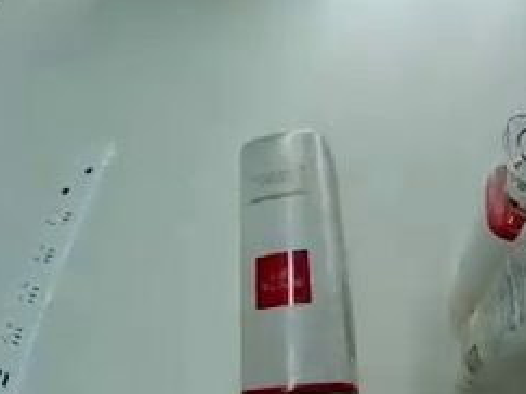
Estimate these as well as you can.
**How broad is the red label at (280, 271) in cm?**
1.5

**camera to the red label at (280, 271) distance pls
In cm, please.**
12.3

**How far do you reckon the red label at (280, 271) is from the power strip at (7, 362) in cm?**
34.7

